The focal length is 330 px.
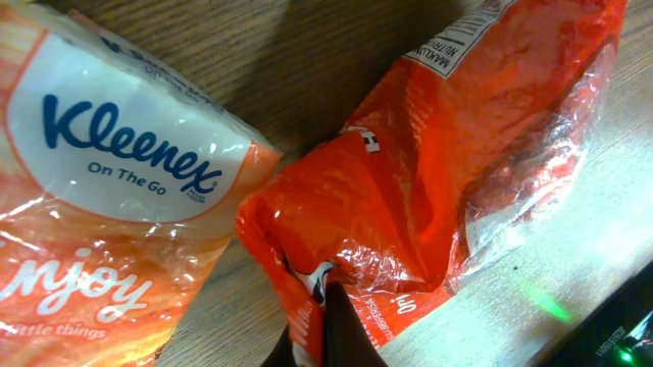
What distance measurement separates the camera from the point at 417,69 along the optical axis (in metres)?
0.093

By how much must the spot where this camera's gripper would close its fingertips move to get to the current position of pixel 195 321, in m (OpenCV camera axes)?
(-0.044, 0.014, 0.018)

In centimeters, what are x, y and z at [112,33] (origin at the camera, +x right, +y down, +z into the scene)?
(-4.8, -3.3, 7.3)

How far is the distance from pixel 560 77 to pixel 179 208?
0.098 m

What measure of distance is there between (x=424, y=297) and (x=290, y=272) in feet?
0.143

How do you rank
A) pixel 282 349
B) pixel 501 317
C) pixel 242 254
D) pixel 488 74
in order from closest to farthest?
pixel 282 349 < pixel 488 74 < pixel 242 254 < pixel 501 317

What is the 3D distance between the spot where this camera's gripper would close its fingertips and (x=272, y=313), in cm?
4.3

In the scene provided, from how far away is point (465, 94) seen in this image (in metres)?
0.087

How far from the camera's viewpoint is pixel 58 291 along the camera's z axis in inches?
2.52

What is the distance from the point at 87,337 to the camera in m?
0.071

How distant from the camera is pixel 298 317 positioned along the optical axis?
6.7cm

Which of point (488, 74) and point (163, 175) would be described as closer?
point (163, 175)

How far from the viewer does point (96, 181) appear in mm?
61

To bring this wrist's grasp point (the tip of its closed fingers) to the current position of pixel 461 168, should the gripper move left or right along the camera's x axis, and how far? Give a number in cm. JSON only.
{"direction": "right", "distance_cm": 3.5}

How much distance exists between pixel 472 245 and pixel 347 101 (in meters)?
0.057

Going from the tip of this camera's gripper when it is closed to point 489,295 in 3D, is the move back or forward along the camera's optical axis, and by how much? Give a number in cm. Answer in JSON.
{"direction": "forward", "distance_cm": 11.8}

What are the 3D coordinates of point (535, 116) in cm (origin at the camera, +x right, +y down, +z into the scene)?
(5.3, -1.7, 8.4)

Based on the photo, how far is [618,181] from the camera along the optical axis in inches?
9.54

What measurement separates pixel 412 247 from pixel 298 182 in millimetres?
33

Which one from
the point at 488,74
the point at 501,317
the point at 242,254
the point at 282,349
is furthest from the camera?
the point at 501,317

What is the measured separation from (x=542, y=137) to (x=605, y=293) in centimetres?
37.0

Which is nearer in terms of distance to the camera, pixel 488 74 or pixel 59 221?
pixel 59 221

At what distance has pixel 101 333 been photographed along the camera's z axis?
0.236 feet

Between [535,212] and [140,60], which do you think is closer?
[140,60]

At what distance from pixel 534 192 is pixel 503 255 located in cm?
2.2

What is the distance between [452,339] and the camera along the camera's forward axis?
0.214 meters

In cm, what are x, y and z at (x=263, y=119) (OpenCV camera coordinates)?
(-1.9, -1.9, 9.7)
